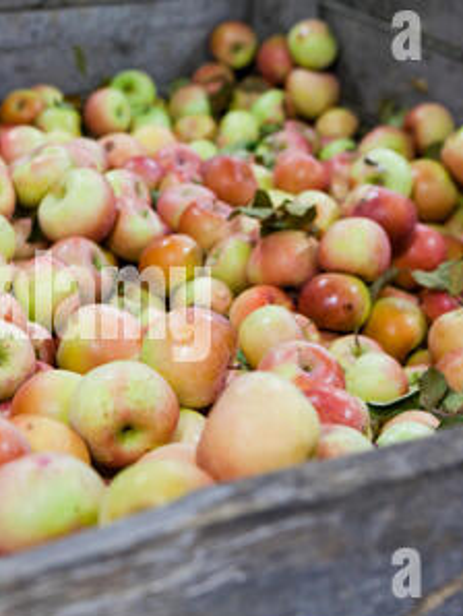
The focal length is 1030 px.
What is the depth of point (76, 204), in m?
2.768
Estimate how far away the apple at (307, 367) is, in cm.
213.3
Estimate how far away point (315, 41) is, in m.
3.832
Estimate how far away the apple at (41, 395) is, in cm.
201.6
